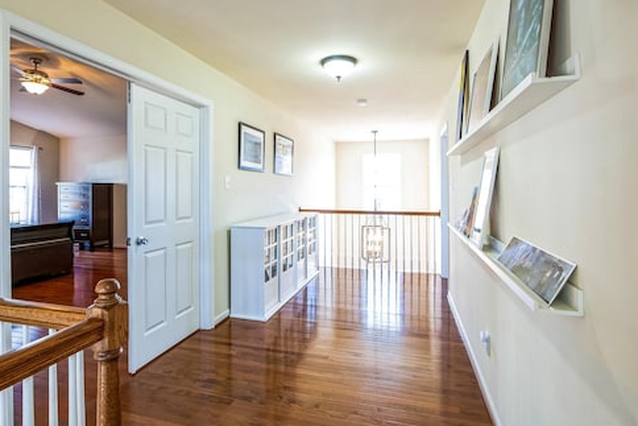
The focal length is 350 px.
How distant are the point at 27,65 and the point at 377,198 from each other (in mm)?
6658

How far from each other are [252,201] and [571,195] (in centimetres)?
340

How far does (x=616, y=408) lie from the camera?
861 millimetres

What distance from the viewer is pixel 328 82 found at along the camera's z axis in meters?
3.75

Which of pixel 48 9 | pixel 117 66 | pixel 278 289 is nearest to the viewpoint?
pixel 48 9

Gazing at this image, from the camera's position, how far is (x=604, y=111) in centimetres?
89

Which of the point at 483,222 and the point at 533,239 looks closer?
the point at 533,239

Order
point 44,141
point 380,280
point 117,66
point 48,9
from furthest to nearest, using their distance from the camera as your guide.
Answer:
point 44,141
point 380,280
point 117,66
point 48,9

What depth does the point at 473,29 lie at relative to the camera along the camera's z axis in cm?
250

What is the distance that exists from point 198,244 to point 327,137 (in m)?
4.80

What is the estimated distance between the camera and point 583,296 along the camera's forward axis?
1.00 meters

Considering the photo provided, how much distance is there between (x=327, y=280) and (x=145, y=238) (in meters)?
3.01

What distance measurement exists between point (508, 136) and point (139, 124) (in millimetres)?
2343

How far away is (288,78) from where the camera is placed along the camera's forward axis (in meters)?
3.59

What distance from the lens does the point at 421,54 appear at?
3.00 m

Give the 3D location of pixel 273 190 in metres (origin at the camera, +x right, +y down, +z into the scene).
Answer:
(-0.61, -0.30, 4.71)

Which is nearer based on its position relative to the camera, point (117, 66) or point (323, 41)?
point (117, 66)

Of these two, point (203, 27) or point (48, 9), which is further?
point (203, 27)

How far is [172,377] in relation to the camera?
7.94ft

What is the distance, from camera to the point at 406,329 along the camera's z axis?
3.32 metres

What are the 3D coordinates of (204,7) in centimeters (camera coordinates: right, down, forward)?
(-72, -129, 221)

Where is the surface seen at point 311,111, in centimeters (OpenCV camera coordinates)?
(-11, -146, 510)

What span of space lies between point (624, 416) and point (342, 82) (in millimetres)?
3492
